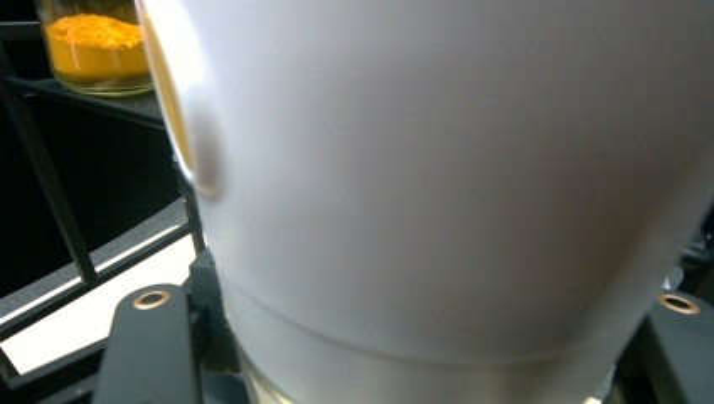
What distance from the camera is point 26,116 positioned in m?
0.26

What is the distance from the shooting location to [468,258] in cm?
4.8

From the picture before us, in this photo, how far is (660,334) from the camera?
0.207ft

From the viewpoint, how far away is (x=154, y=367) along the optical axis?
0.06 metres

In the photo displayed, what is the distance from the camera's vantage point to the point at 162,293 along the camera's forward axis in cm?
7.4

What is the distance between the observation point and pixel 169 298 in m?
0.07

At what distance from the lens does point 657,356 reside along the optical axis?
0.199 feet

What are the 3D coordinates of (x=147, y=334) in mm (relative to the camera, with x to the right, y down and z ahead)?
(-37, 23, 64)

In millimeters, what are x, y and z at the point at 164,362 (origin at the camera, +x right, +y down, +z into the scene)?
(-31, 26, 59)

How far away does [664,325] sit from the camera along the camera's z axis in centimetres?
6.5

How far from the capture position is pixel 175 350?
0.202 feet
